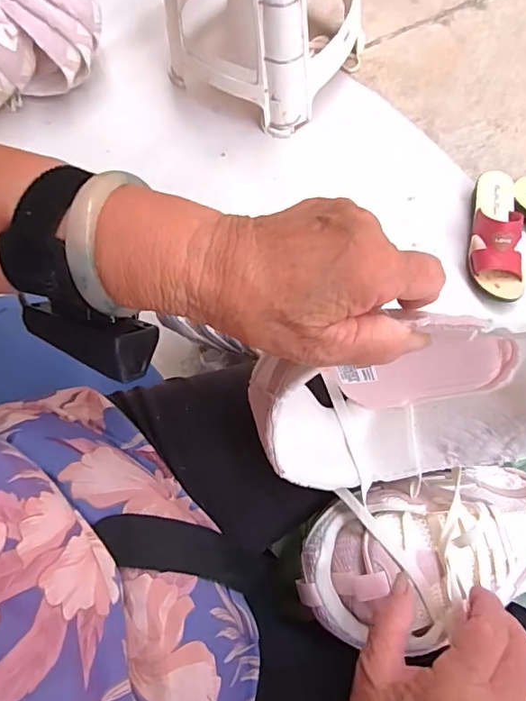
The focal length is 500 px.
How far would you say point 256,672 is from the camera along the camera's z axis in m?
0.330

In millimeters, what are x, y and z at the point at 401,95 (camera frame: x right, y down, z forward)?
(262, -473, 926)

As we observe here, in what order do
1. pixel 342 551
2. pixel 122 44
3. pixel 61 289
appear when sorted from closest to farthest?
pixel 61 289 → pixel 342 551 → pixel 122 44

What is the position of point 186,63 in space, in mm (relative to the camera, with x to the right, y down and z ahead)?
(-126, -493, 894)

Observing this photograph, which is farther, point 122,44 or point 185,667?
point 122,44

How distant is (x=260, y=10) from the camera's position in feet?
2.417

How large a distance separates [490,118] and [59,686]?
1.025 meters

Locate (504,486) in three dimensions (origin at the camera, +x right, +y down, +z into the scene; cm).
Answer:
(19.8, 11.1, 38.8)

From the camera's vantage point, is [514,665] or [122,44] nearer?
[514,665]

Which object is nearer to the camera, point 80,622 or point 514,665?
point 80,622

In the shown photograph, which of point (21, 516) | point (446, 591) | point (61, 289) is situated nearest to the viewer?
point (21, 516)

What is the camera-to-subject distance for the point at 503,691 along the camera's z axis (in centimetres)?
23.6

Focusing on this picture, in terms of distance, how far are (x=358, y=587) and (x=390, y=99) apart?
88.8 cm

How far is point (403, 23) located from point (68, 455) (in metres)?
1.047

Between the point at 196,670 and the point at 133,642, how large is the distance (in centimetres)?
4.6

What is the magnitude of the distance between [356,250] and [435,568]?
23.8cm

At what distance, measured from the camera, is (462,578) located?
12.56 inches

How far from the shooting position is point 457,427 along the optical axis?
319 millimetres

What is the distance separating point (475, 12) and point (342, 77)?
12.41 inches

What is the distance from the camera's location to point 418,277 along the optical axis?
0.700ft

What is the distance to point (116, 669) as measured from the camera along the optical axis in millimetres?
231

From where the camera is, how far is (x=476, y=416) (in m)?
0.310

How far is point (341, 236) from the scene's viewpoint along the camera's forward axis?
0.682ft
